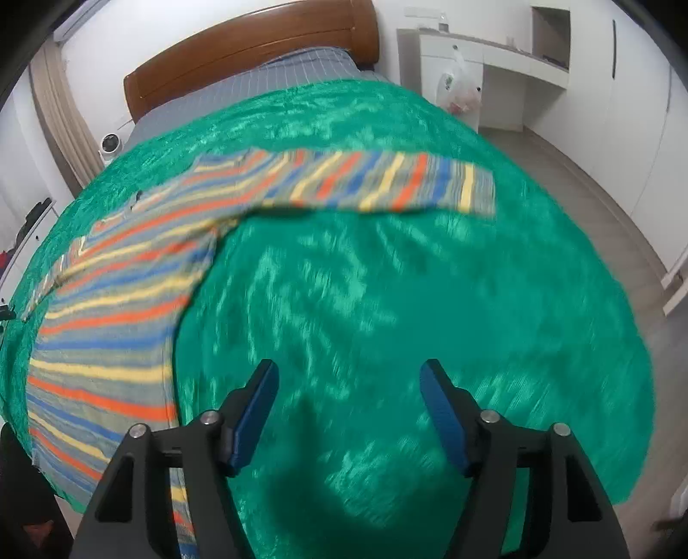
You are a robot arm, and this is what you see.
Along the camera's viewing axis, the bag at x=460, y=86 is 100.5 centimeters out.
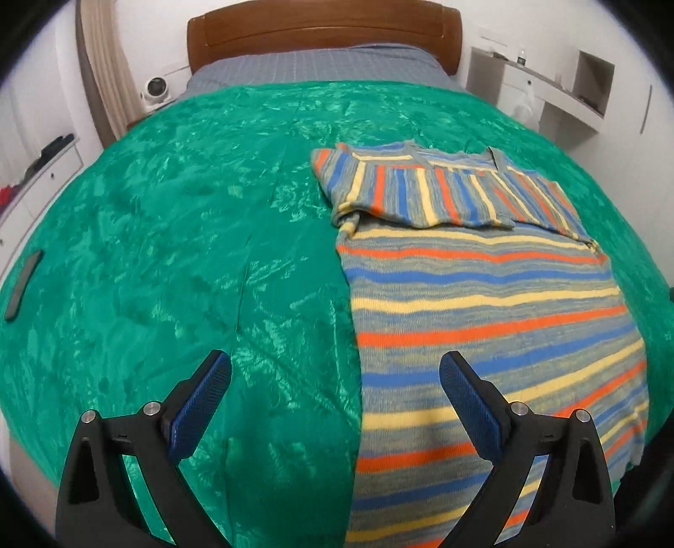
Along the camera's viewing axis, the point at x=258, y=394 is 14.1 centimeters out.
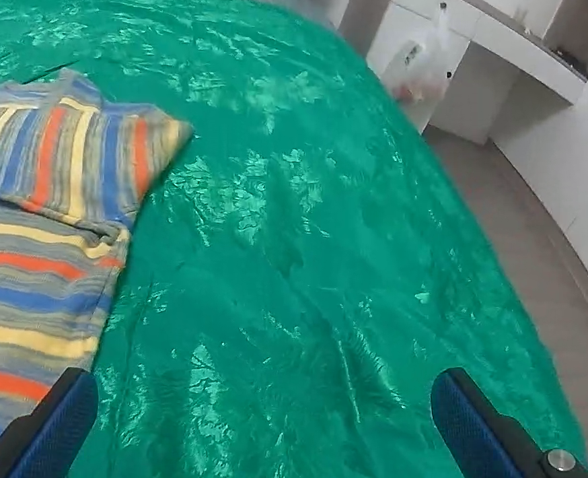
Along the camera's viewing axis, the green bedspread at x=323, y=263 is 29.3 centimeters out.
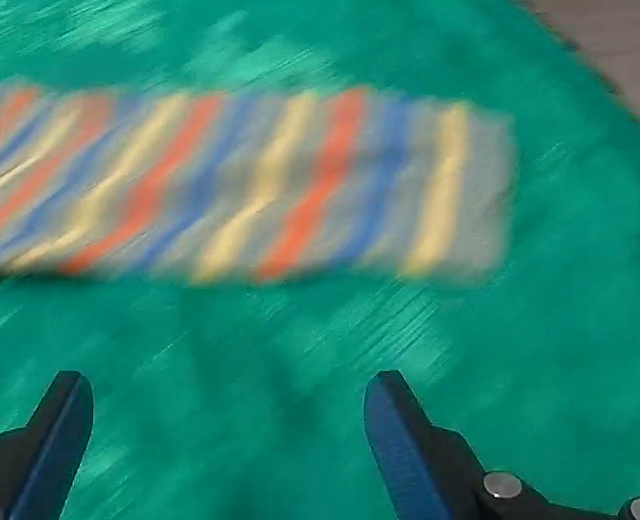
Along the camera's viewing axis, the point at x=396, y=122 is 25.2 centimeters out.
